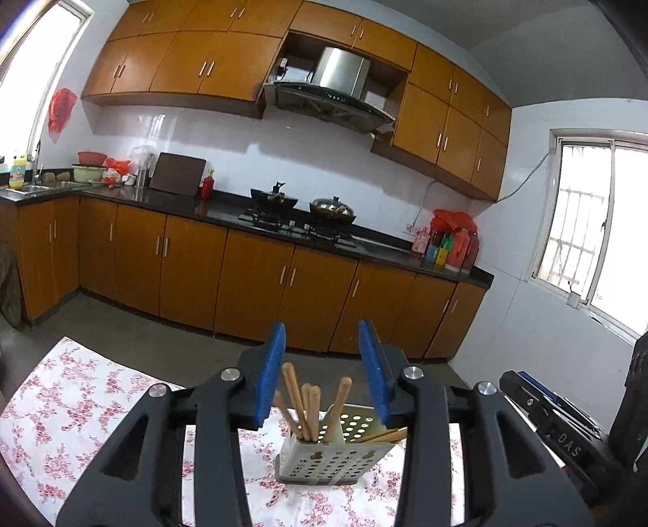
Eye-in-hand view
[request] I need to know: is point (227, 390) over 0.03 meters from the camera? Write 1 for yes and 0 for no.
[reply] 1
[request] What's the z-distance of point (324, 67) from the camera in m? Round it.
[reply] 1.3 meters
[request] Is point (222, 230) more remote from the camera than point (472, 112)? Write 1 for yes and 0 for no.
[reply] 0
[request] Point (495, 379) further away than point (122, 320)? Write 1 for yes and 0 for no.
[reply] 1
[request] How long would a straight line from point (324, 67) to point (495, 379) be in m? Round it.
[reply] 2.6 meters
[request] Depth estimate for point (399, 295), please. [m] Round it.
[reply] 1.6 meters
